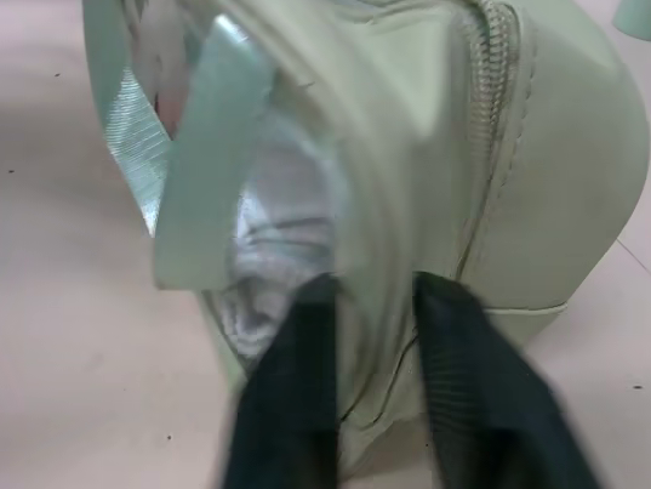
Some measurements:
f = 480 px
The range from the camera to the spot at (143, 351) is 201 mm.
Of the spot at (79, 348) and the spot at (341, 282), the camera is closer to the spot at (341, 282).
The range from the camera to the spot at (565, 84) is 94 mm.
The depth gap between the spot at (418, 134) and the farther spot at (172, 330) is 123 mm.
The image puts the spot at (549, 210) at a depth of 112 mm.
